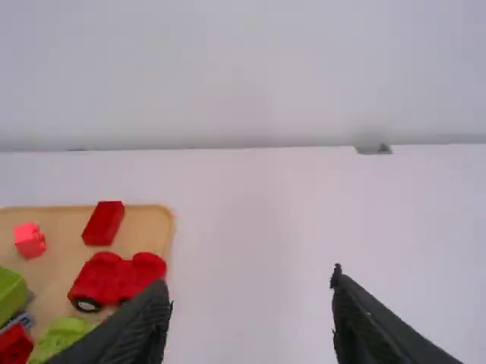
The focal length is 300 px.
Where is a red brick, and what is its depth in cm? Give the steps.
Location: (103, 223)
Edges: (94, 245), (114, 201)
Size in the image = sqrt((114 - 94)**2 + (245 - 201)**2) = 48 px
Real size ~ 6.6 cm
Depth = focal length * real size / size in the image = 300 * 6.6 / 48 = 41.2 cm
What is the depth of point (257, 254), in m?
0.375
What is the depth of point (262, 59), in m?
0.488
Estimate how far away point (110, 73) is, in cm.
49.4
